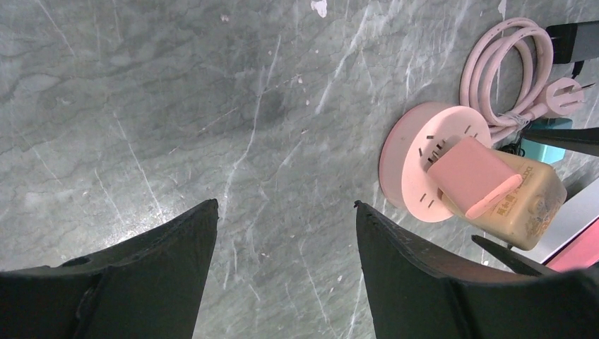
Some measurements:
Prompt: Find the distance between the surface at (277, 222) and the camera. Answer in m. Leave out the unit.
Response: 0.236

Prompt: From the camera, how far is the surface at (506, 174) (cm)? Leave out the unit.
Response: 19.3

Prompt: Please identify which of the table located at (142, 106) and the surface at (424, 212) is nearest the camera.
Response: table located at (142, 106)

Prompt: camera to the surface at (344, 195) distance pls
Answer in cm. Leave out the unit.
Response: 25.4

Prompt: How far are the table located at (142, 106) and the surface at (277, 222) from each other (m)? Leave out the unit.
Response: 0.123

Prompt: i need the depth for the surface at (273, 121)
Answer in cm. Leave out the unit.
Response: 21.0

